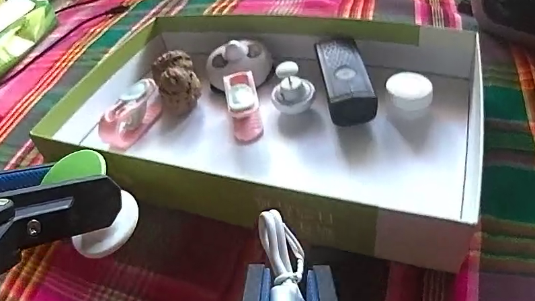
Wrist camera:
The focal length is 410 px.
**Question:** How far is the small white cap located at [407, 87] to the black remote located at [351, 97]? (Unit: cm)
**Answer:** 3.3 cm

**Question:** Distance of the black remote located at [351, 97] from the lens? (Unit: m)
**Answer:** 0.216 m

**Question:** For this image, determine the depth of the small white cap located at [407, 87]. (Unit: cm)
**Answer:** 21.9 cm

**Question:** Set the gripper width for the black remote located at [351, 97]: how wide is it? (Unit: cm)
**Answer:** 2.6 cm

